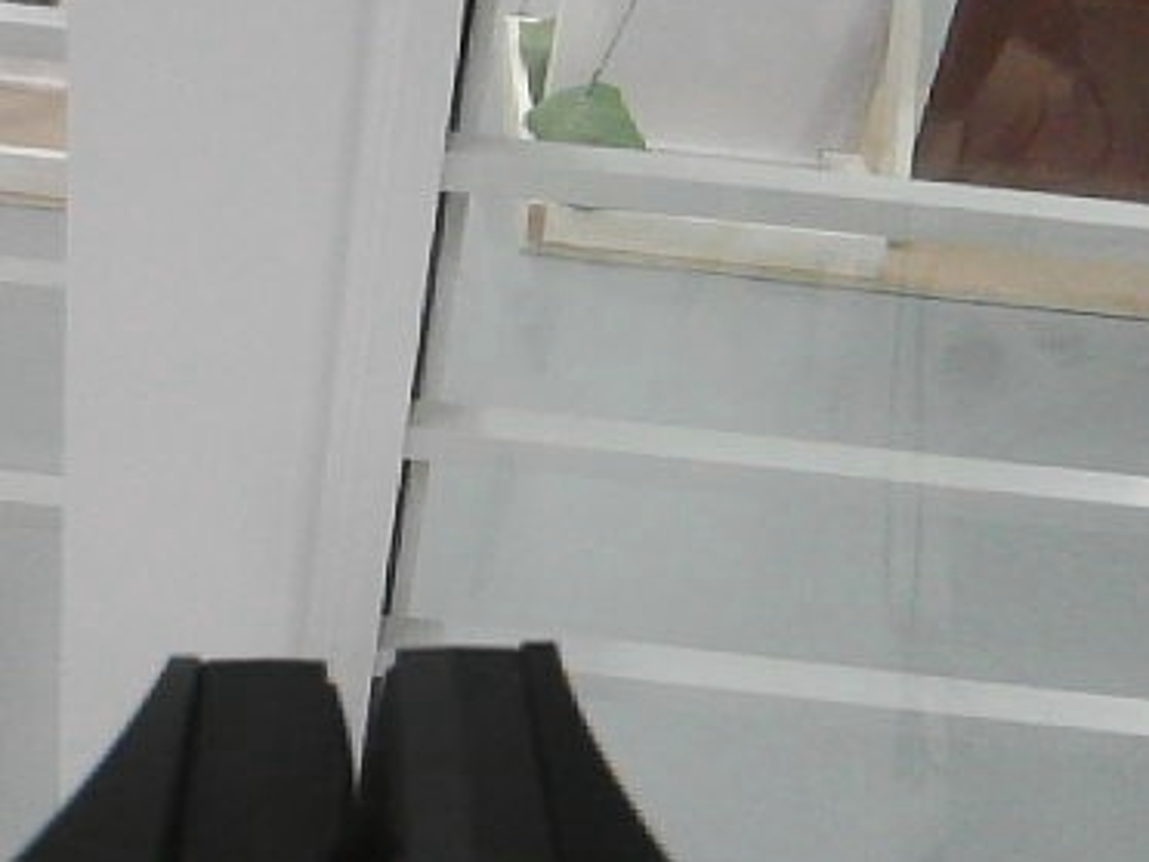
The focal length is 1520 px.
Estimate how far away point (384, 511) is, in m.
0.361
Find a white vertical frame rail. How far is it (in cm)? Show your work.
Pixel: (227, 156)
Opposite edges: (68, 234), (429, 239)
Size in pixels = sqrt((429 - 68)**2 + (239 - 234)**2) = 361 px
Physical size ~ 8.0 cm
Distance = focal length * physical size / size in pixels = 1520 * 8.0 / 361 = 33.7 cm
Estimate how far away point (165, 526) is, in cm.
36.6
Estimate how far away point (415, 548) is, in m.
0.392
